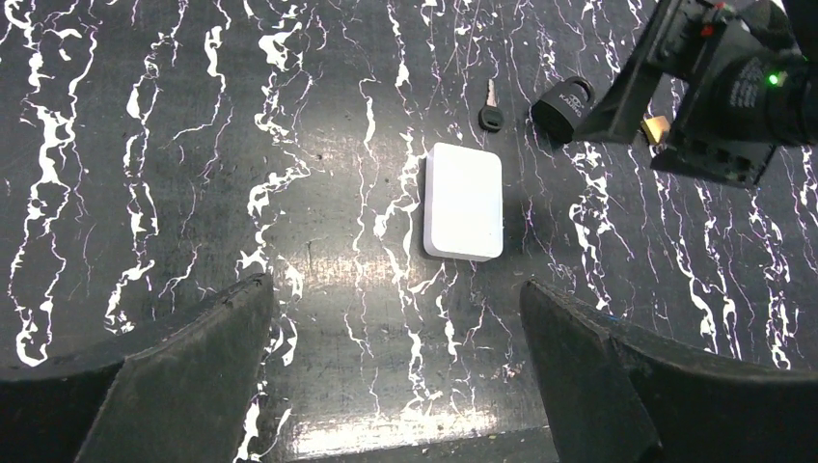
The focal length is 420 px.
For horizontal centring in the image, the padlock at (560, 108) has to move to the left.
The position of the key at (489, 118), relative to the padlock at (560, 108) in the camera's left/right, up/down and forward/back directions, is 7.6 cm left, 1.1 cm down and 0.1 cm back.
